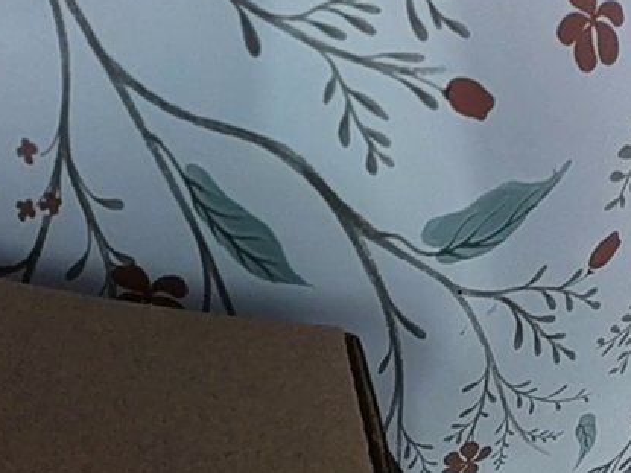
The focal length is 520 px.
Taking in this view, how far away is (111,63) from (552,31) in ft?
0.246

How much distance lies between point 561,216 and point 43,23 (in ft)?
0.329

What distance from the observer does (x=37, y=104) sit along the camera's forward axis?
0.239 feet

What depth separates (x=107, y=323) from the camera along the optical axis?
6.9cm

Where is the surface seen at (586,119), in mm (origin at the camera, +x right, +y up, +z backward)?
(52, 22, -88)

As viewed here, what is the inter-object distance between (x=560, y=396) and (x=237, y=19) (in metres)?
0.113

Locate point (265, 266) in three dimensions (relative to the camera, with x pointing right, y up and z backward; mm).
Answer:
(-9, -5, -90)

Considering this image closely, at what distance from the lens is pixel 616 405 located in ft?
0.409

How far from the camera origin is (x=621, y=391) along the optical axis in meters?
0.123

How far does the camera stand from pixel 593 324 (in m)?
0.110

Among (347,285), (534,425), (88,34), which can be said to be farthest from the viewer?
(534,425)

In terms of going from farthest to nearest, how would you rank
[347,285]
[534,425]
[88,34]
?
[534,425] → [347,285] → [88,34]

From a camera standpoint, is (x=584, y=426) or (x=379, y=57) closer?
(x=379, y=57)

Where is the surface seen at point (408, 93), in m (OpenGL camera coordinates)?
(0.015, 0.023, -0.082)

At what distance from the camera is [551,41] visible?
0.081 m

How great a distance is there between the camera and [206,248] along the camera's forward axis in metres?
0.087

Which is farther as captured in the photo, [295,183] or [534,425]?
[534,425]

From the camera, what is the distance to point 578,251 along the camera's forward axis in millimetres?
100

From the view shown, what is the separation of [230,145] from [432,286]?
0.046 meters

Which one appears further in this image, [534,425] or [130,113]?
[534,425]

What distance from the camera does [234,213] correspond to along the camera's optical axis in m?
0.085

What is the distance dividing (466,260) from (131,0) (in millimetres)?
74
